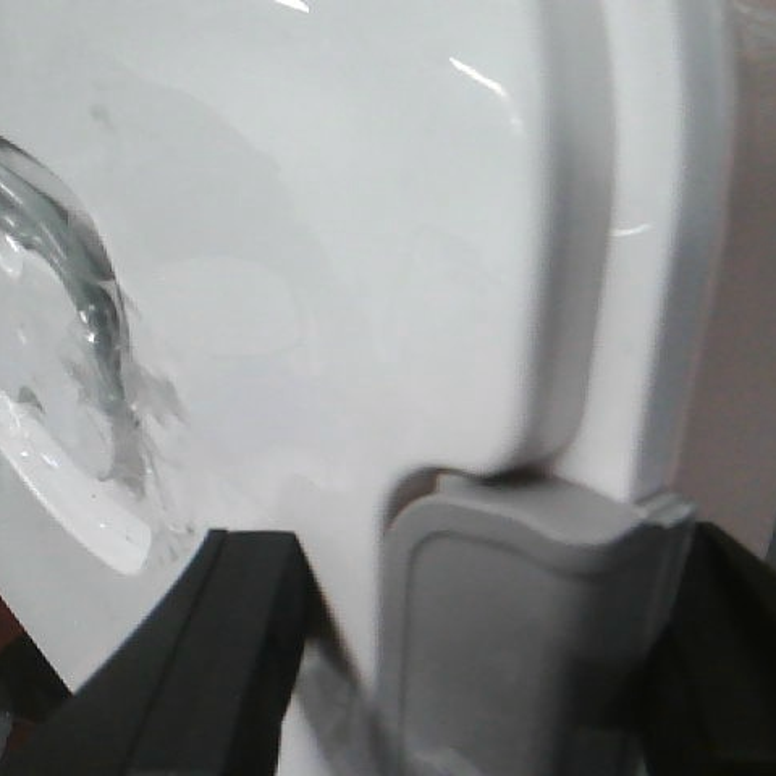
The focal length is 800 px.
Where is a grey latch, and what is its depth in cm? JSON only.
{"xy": [531, 590], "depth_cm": 8.1}
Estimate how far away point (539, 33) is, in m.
0.068
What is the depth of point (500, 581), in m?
0.083
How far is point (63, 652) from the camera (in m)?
0.260
